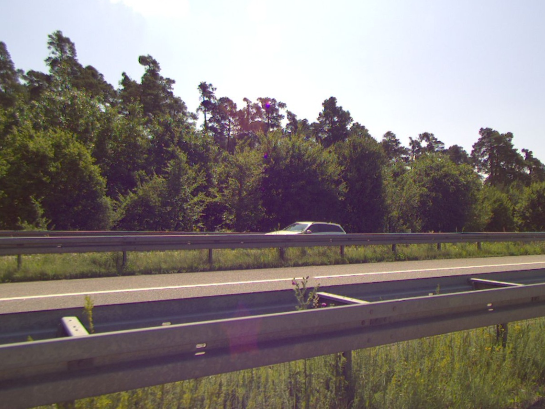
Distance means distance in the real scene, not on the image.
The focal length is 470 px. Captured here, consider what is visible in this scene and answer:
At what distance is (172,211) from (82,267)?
21.6 m

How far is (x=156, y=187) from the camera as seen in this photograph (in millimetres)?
28230

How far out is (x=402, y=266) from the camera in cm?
1115

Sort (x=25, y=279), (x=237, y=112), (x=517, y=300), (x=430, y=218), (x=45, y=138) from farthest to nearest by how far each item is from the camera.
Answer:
(x=237, y=112) > (x=430, y=218) > (x=45, y=138) > (x=25, y=279) > (x=517, y=300)

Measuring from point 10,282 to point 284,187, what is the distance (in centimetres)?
2455

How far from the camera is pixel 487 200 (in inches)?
2140

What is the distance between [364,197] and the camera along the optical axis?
35.2m

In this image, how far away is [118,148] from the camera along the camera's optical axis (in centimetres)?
3273

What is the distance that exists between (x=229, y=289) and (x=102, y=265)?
129 inches

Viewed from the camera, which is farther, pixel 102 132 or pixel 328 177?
pixel 328 177

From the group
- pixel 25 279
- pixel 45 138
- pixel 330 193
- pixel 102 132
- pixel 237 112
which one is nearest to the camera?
pixel 25 279

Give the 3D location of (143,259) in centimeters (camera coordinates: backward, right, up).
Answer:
(-1034, -286, -117)

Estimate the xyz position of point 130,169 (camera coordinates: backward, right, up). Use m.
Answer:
(-31.79, -9.63, 2.27)

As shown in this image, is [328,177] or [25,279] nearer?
[25,279]

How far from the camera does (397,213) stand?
136ft

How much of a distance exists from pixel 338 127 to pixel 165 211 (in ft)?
132

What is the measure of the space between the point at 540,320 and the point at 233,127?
56.7m

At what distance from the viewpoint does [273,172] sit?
1258 inches

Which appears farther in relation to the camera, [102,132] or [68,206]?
[102,132]

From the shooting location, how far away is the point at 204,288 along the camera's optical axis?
7945 millimetres

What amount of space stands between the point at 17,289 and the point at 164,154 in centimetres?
2947

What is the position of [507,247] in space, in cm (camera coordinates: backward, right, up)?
(-1595, 789, -138)

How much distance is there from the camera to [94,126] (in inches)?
1299
